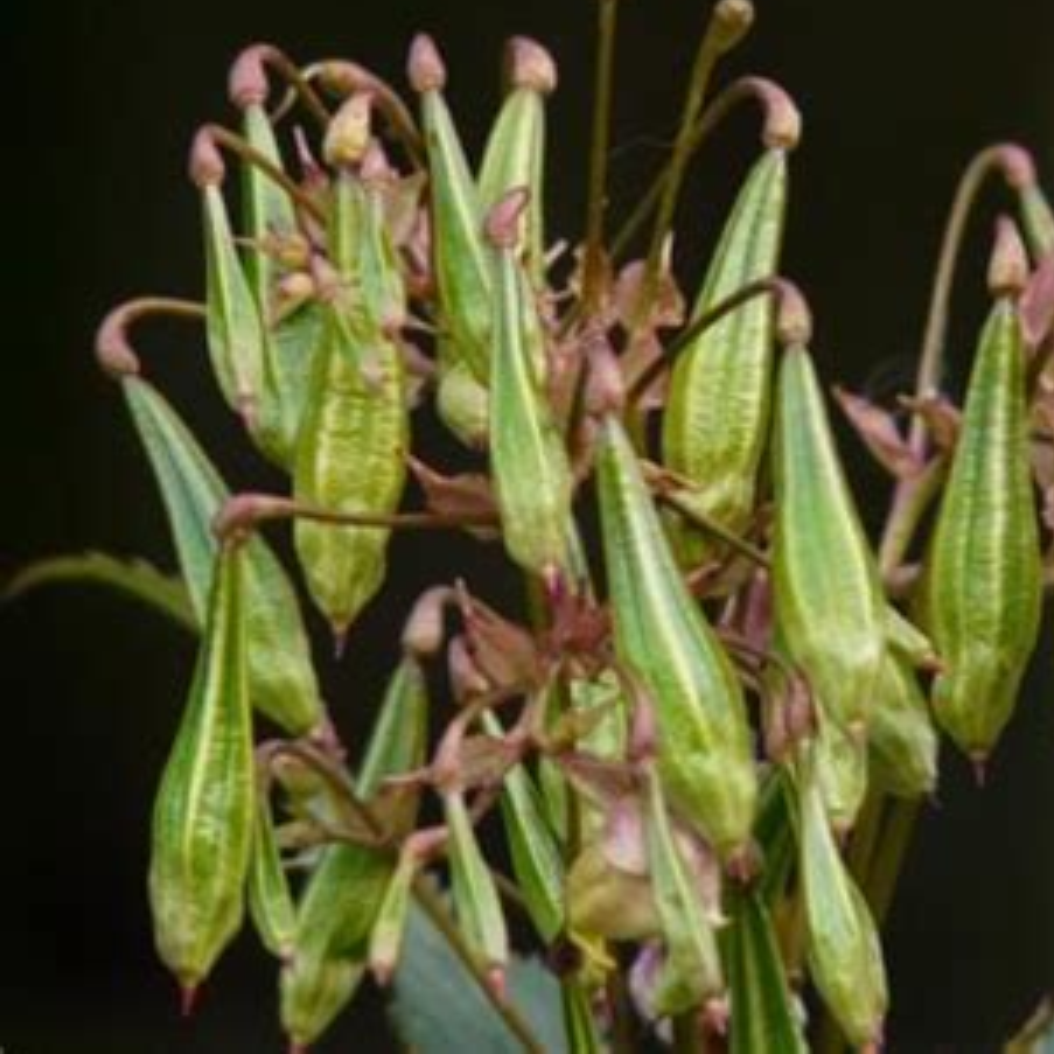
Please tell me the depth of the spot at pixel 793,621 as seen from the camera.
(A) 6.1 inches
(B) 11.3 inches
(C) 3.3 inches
(B)
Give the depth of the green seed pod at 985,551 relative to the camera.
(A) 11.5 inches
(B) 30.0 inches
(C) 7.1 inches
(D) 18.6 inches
(A)
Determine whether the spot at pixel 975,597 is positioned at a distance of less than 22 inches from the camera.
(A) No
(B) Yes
(B)
